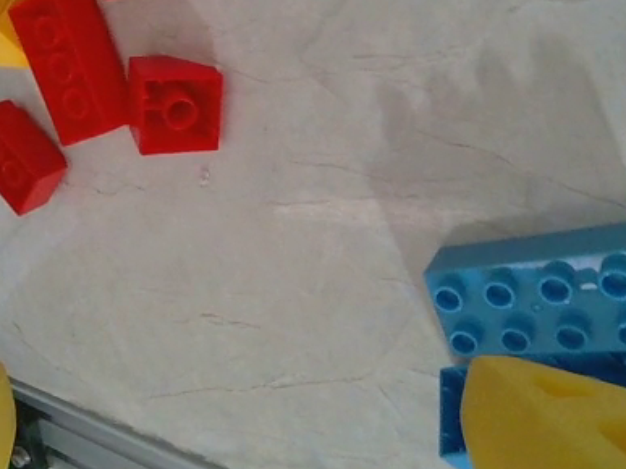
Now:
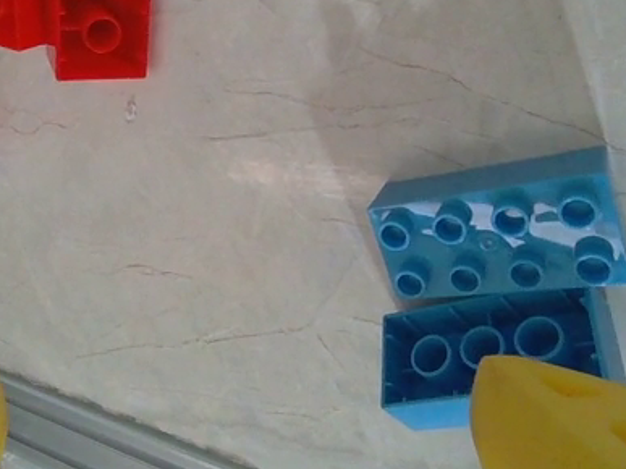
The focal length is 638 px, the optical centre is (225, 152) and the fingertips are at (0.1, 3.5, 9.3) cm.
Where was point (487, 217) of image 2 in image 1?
[534, 285]
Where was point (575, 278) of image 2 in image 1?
[617, 343]
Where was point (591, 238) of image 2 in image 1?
out of view
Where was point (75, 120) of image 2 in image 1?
[152, 183]
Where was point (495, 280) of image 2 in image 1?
[543, 342]
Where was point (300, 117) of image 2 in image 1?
[359, 187]
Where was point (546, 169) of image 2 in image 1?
[588, 240]
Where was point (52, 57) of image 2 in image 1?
[135, 134]
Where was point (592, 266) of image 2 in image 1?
out of view
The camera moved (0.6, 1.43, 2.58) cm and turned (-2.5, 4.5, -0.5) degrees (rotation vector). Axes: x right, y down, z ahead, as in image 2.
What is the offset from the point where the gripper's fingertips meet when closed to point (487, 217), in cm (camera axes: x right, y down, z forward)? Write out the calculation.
In image 1: (534, 285)
Lens distortion: small
With the camera's turn undone = (534, 285) rotated by (2.5, -4.5, 0.5) degrees = (471, 255)
Parallax in y = 255 - 217 = 38 px
Pixels from centre = 255 - 152 = 103 px
Depth = (focal length * move down - pixels from centre * move ahead) / parallax = (638 * 1.43 - 103 * 2.58) / 38 = (912.34 - 265.74) / 38 = 646.6 / 38 = 17.0 cm
Right of the camera = (x - centre x) * depth / focal length = (487 - 225) * 17.0 / 638 = 7.0 cm
Down from the camera = (y - centre y) * depth / focal length = (217 - 152) * 17.0 / 638 = 1.7 cm
From the fingertips = (right, down, depth) - fingertips = (7.0, 1.7, 17.0) - (0.1, 3.5, 9.3) = (6.9, -1.8, 7.7) cm
Between the fingers? no
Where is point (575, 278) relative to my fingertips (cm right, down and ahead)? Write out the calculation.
In image 1: (617, 343)
Lens distortion: small
With the camera's turn undone = (617, 343) rotated by (2.5, -4.5, 0.5) degrees = (546, 309)
Parallax in y = 309 - 278 = 31 px
Pixels from centre = 309 - 152 = 157 px
Depth = (focal length * move down - pixels from centre * move ahead) / parallax = (638 * 1.43 - 157 * 2.58) / 31 = (912.34 - 405.06) / 31 = 507.28 / 31 = 16.4 cm
Right of the camera = (x - centre x) * depth / focal length = (575 - 225) * 16.4 / 638 = 9.0 cm
Down from the camera = (y - centre y) * depth / focal length = (278 - 152) * 16.4 / 638 = 3.2 cm
From the fingertips = (right, down, depth) - fingertips = (9.0, 3.2, 16.4) - (0.1, 3.5, 9.3) = (8.9, -0.3, 7.1) cm
Between the fingers? no
